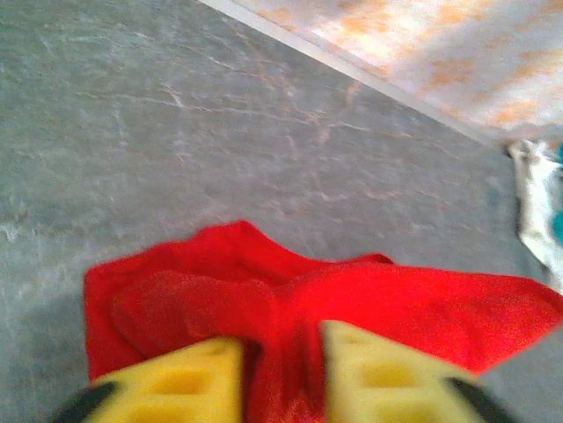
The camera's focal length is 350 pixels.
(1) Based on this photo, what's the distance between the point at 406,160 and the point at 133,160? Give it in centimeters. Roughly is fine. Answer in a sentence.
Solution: The Euclidean distance from the point at 406,160 to the point at 133,160 measures 29 centimeters.
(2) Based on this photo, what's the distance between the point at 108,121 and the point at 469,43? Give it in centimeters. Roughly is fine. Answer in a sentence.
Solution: The Euclidean distance from the point at 108,121 to the point at 469,43 measures 37 centimeters.
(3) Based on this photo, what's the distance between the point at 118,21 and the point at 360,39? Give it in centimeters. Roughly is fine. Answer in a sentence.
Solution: The Euclidean distance from the point at 118,21 to the point at 360,39 measures 24 centimeters.
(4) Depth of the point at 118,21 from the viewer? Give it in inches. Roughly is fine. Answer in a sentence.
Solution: The point at 118,21 lies at roughly 10 inches from the camera.
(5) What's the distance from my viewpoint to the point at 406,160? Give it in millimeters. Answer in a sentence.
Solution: The camera is separated from the point at 406,160 by 384 millimeters.
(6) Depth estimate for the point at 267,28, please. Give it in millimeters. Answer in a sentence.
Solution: The distance between the lens and the point at 267,28 is 334 millimeters.
